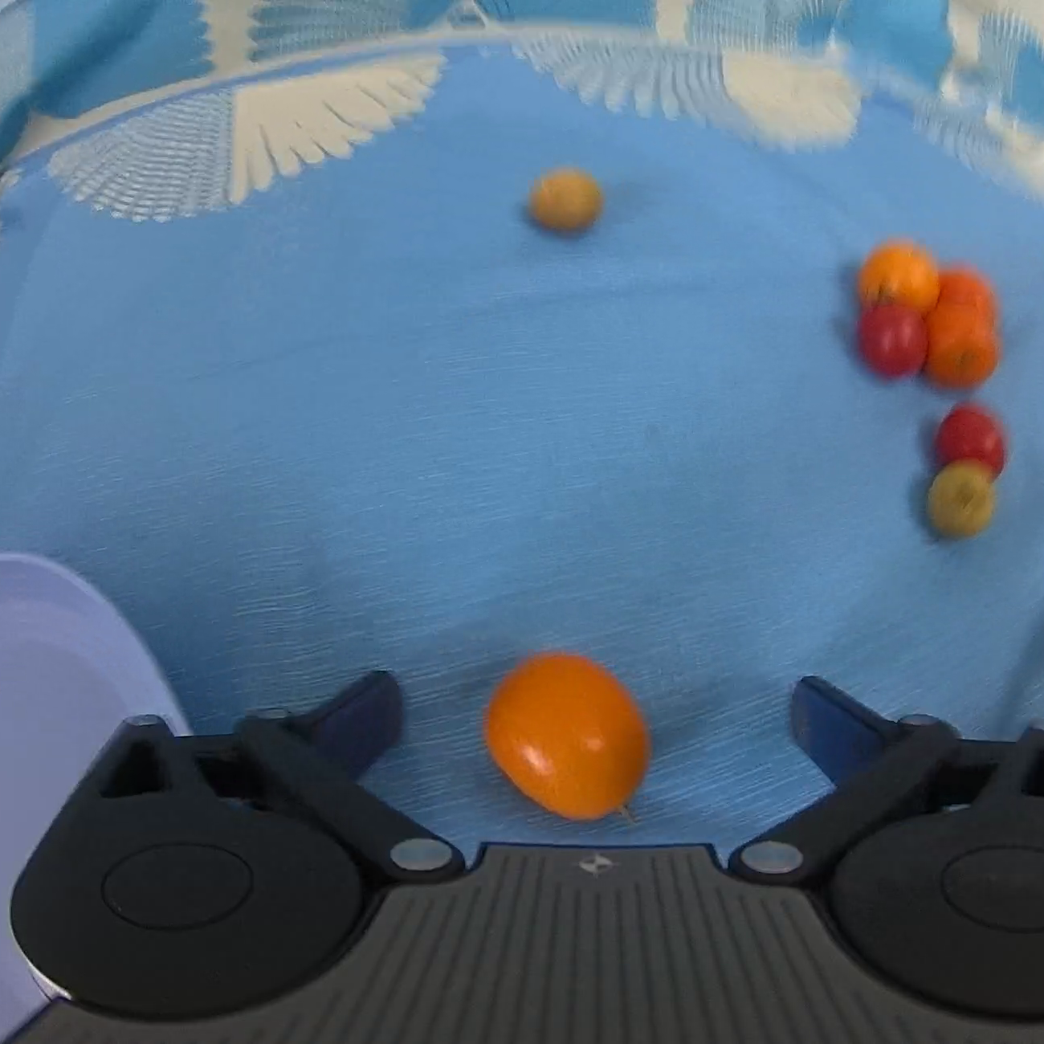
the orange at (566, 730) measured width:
3.8 cm
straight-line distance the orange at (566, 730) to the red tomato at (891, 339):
18.4 cm
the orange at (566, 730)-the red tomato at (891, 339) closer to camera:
the orange
